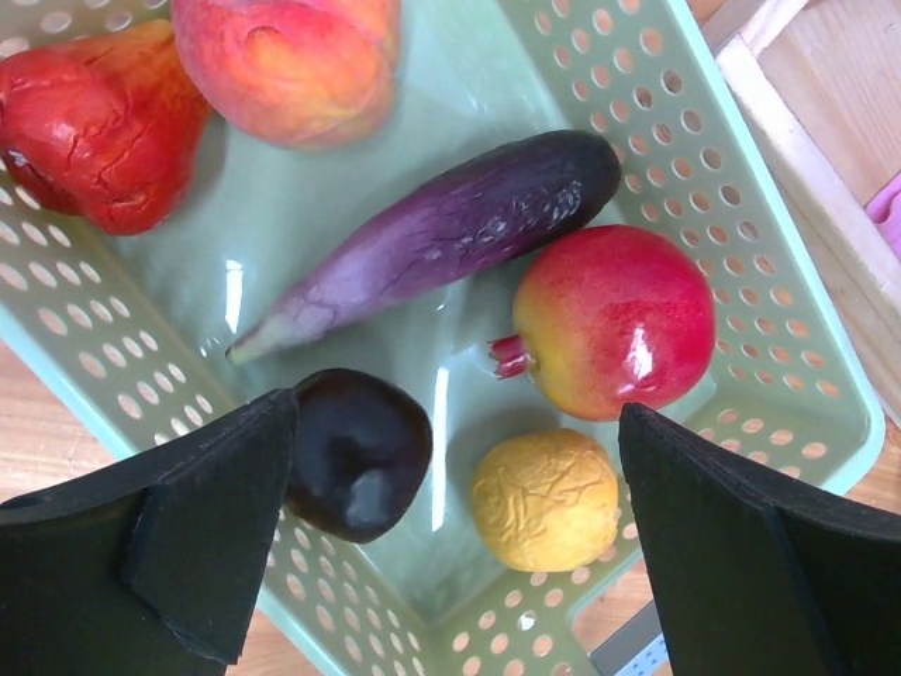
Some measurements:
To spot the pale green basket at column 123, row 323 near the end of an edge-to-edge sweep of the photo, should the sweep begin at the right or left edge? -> Right
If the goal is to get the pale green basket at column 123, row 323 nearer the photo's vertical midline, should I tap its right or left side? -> Left
